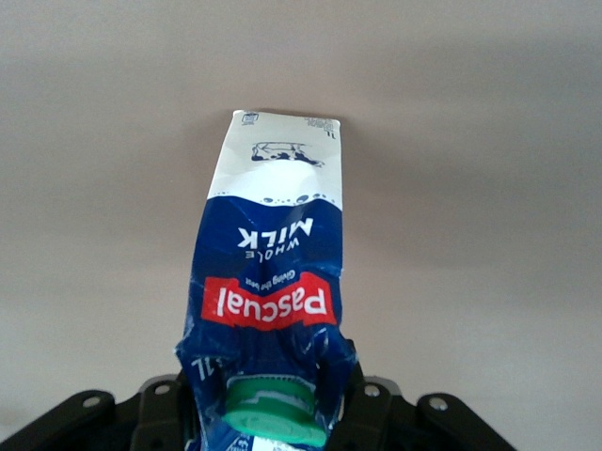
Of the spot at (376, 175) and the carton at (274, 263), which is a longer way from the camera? the spot at (376, 175)
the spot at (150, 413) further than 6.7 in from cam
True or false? false
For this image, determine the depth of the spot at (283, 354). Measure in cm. 12.4 cm
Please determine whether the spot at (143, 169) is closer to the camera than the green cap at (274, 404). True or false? false
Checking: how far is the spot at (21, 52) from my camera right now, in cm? 25.6 cm
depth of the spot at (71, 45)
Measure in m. 0.252 m
